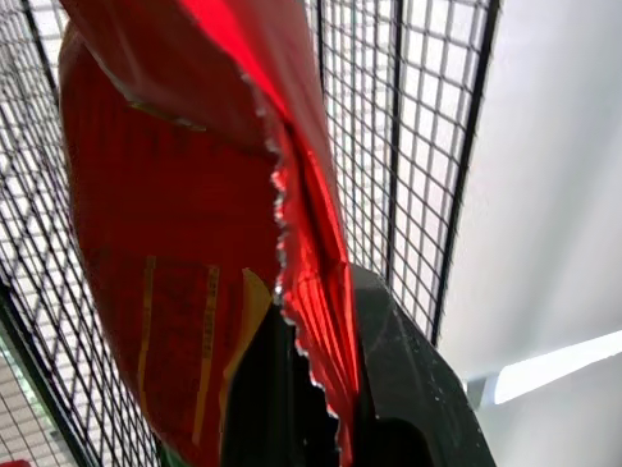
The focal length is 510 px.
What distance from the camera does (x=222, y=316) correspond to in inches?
4.96

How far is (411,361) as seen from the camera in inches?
2.70

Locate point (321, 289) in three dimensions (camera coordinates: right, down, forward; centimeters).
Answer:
(0.1, 0.7, 6.5)

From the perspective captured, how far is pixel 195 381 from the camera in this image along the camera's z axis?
5.30 inches

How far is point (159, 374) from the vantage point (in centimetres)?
13.7

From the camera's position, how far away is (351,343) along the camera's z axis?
0.215 feet

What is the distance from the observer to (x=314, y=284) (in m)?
0.064

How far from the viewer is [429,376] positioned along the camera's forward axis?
6.8 centimetres

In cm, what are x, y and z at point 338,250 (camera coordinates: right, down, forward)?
(0.3, 0.2, 6.6)

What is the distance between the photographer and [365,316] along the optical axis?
7.6cm

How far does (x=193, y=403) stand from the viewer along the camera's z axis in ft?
0.453

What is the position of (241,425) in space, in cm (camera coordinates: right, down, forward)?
(-0.9, 2.4, 6.1)
